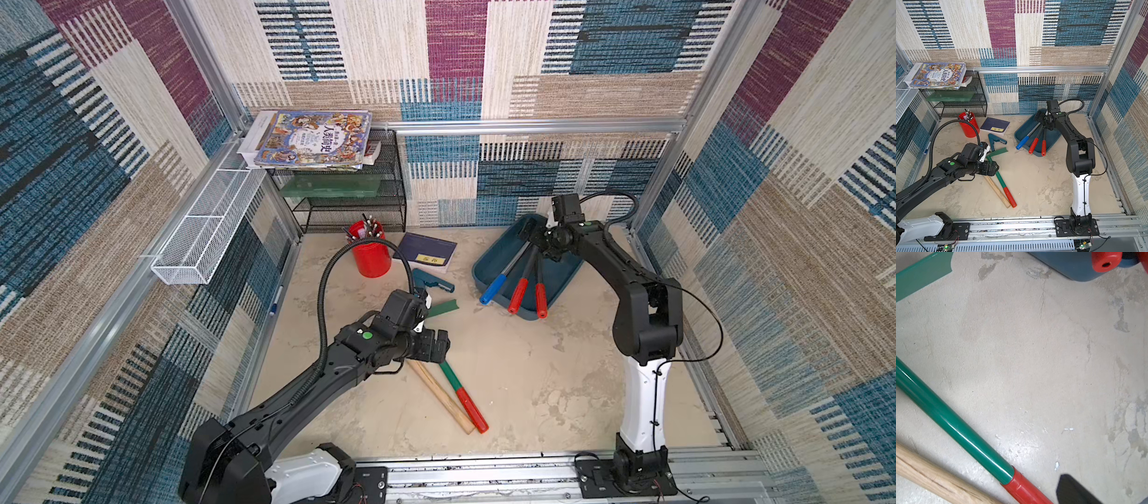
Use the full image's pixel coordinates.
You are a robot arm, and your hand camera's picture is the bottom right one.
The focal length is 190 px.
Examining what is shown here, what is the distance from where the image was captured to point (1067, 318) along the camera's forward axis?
0.320m

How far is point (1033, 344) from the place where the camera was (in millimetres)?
283

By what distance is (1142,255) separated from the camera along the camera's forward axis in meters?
0.280

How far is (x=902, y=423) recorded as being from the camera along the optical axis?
0.608ft

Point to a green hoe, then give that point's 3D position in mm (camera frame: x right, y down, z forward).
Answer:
(921,397), at (-101, 19, 178)

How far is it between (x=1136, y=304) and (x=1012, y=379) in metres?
0.279

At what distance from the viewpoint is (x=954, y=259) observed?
23.0 centimetres

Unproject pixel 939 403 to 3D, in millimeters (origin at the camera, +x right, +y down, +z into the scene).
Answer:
(-86, 25, 188)

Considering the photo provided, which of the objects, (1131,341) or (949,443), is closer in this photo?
(949,443)

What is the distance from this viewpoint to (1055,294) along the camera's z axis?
312 mm

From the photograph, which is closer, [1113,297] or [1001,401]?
[1001,401]

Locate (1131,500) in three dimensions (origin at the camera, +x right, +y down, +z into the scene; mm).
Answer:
(156, 172, 352)

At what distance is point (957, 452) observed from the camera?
0.216 m

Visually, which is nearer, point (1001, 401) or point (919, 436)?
point (919, 436)

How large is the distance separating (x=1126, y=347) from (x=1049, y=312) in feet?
0.507

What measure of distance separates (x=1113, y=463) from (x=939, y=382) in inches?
11.19

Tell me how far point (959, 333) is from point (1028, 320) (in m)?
0.102

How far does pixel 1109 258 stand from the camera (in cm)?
22.4
